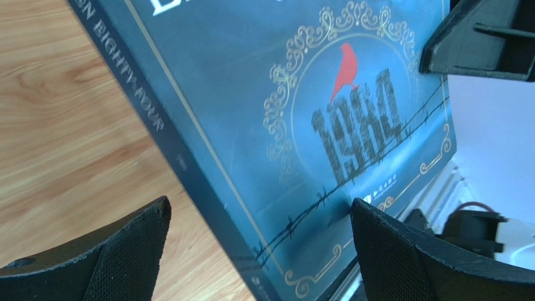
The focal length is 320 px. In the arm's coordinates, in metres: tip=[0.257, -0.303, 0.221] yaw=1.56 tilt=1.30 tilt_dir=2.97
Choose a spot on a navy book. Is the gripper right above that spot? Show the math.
Navy book: at (294, 114)
Going straight down, the gripper lands at: (259, 206)
Offset right in the picture ~ -0.008 m (measured in the arm's xy plane; from this camera angle, the point appears right of the landing spot)
Offset up in the picture ~ 0.027 m
Picture right, in the arm's axes = (cos(yaw), sin(yaw)) = (cos(1.56), sin(1.56)) = (0.011, 1.000)
Picture up, in the arm's axes = (-sin(yaw), cos(yaw)) = (-1.000, 0.011)
Move = offset right * picture right + offset up * picture up = -0.008 * (0.011, 1.000) + 0.027 * (-1.000, 0.011) = (-0.027, -0.008) m
Goal = tip + move = (0.257, -0.303) + (-0.027, -0.008) = (0.230, -0.311) m
Distance to move = sqrt((-0.027)**2 + (-0.008)**2) = 0.028 m
Lined up (within 0.02 m)? 0.028 >= 0.02, so no
